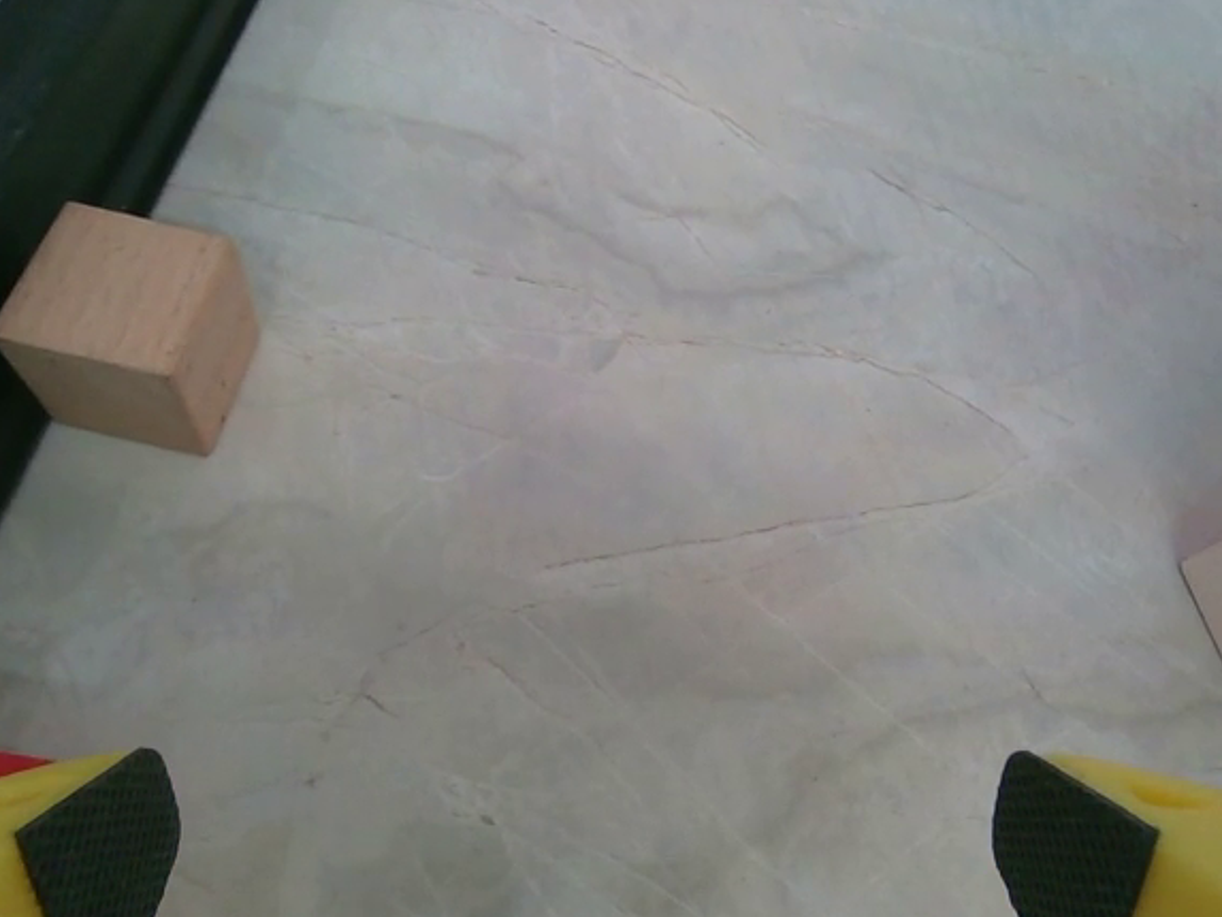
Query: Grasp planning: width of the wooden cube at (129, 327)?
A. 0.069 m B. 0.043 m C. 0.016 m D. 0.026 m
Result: B.
